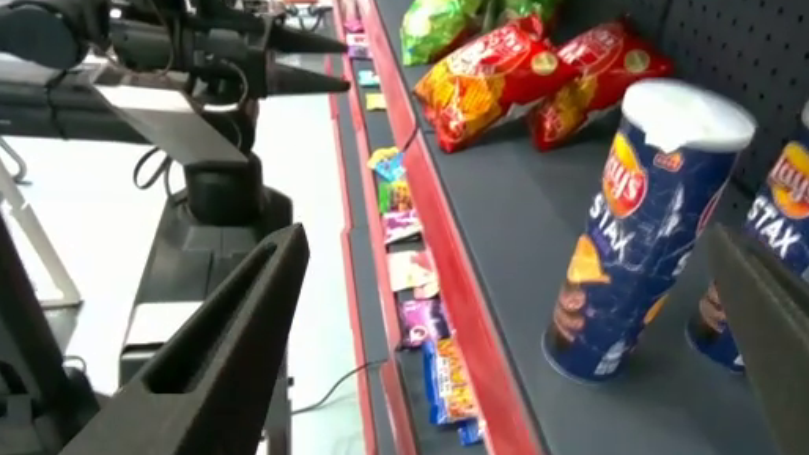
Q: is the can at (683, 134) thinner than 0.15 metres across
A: yes
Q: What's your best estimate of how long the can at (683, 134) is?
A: 0.212 metres
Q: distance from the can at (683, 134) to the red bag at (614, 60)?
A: 0.459 metres
